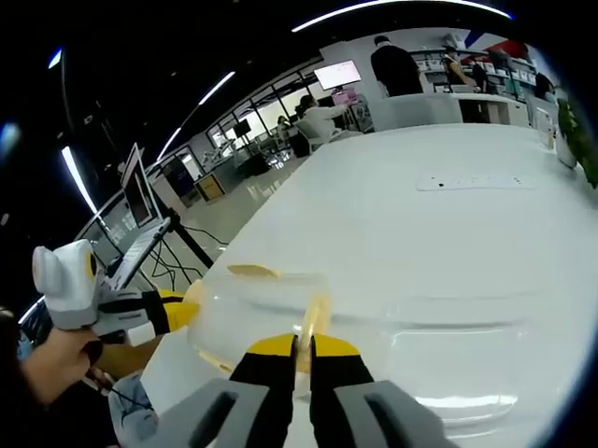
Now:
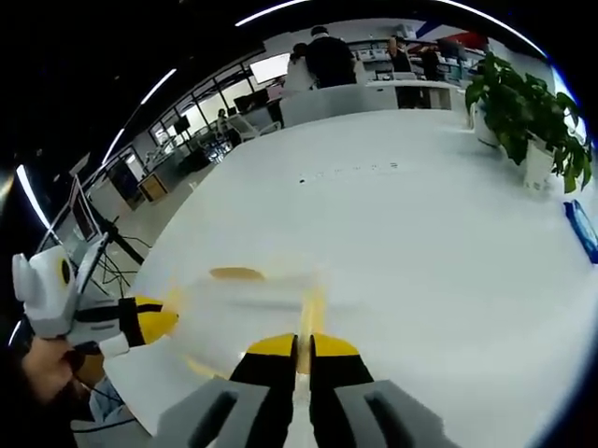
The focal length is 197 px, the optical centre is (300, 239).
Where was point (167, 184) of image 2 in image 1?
[225, 185]
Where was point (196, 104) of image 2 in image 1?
[255, 110]
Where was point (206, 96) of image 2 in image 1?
[263, 103]
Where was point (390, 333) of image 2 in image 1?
out of view
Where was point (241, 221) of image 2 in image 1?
[381, 222]
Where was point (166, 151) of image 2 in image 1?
[225, 154]
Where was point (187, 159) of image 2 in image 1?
[246, 163]
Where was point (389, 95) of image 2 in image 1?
[453, 108]
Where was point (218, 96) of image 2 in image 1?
[277, 103]
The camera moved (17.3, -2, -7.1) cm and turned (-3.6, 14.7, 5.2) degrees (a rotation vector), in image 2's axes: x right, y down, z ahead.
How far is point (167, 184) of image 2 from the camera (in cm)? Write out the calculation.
Match in image 1: (225, 185)
Lens distortion: too large to triangulate
Depth by eye ≈ 353.2 cm
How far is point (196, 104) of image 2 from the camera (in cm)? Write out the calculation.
Match in image 1: (255, 110)
Lens distortion: too large to triangulate
Depth by eye ≈ 398.0 cm
